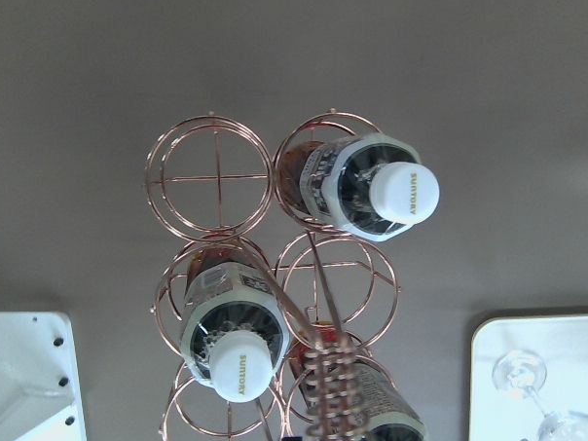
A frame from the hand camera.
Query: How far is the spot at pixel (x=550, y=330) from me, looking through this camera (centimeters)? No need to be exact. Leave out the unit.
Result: 57
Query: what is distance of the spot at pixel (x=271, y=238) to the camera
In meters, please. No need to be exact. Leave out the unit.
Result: 0.56
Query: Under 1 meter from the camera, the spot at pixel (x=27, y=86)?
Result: yes
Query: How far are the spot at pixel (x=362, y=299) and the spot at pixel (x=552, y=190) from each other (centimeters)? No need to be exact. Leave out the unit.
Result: 27
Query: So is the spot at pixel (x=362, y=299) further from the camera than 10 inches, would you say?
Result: yes
